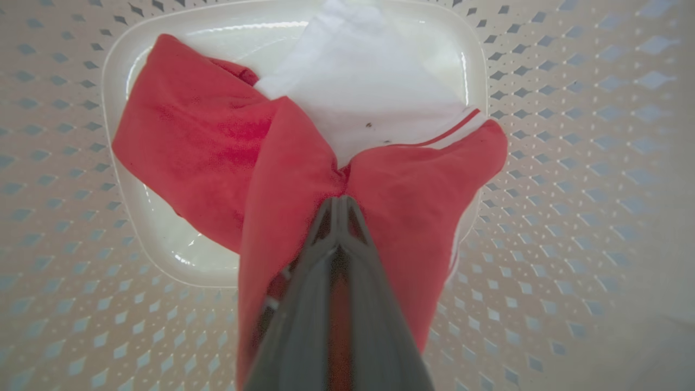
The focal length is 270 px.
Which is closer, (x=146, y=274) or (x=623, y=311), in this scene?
(x=623, y=311)

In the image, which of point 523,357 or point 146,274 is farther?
point 146,274

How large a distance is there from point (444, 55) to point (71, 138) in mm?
238

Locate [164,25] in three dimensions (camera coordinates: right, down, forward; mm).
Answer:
(-113, -102, 162)

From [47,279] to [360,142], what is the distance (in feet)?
0.624

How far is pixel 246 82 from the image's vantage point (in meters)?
0.182

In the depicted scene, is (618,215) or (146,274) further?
(146,274)

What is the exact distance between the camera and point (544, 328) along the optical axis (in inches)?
5.40

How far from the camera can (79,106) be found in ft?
0.479

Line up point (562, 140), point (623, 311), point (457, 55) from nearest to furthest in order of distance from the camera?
point (623, 311) → point (562, 140) → point (457, 55)

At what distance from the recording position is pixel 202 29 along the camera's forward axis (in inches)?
6.81

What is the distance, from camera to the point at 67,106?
139 millimetres

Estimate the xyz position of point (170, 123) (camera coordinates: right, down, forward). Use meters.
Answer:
(-0.109, -0.040, 0.164)

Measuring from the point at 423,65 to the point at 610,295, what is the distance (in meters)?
0.171

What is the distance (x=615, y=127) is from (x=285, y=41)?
0.644 feet

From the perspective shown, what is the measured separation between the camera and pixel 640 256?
111 mm

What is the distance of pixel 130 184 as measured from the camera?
17.7 cm

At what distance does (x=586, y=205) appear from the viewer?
0.448 feet

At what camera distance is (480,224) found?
0.202m

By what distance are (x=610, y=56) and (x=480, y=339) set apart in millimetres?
155

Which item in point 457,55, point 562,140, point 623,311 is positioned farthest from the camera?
point 457,55

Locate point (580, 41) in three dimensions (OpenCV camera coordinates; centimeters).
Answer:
(11.0, -6.9, 12.0)
